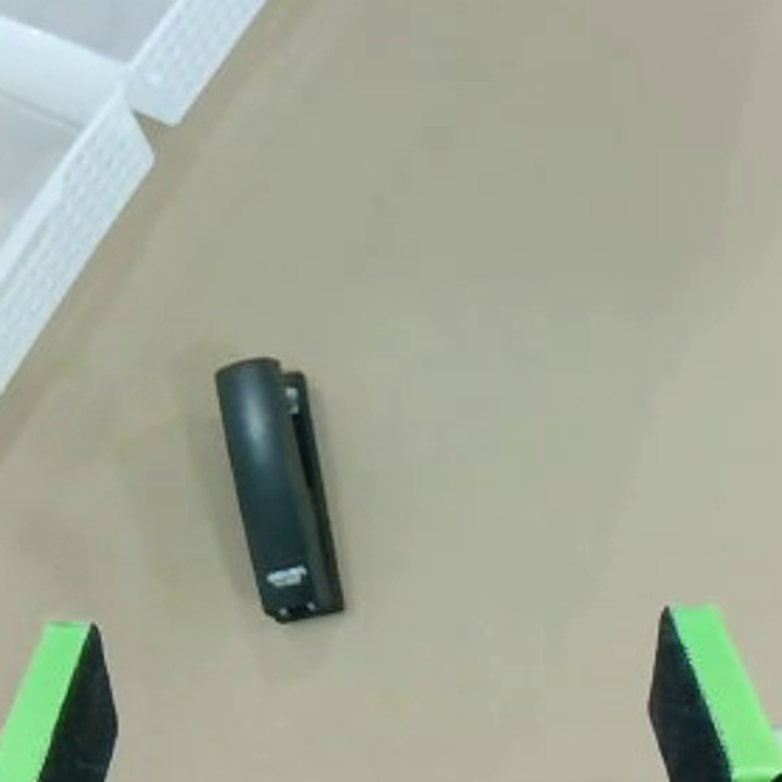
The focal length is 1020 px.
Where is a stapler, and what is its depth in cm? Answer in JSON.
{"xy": [277, 488], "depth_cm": 43.9}
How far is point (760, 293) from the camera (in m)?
0.468
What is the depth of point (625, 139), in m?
0.511
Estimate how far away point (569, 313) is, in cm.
48.5
